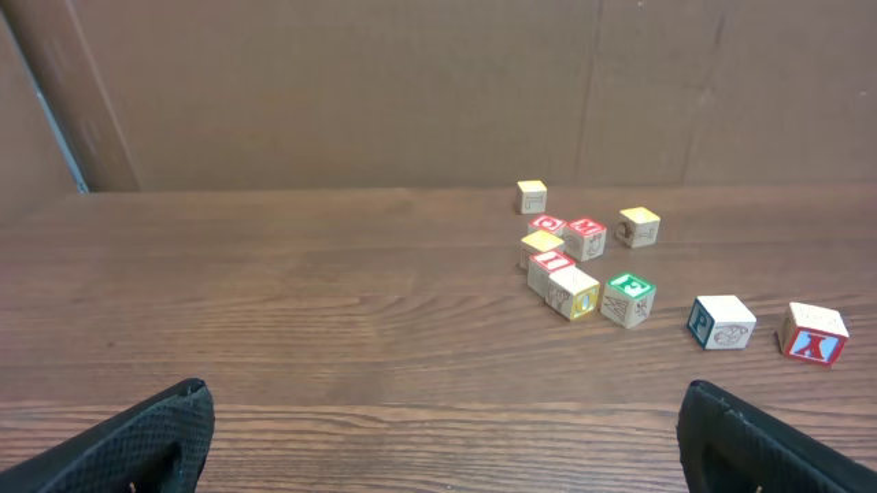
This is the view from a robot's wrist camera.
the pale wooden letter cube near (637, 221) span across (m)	0.040
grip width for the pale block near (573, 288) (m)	0.045
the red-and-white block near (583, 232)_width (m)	0.040
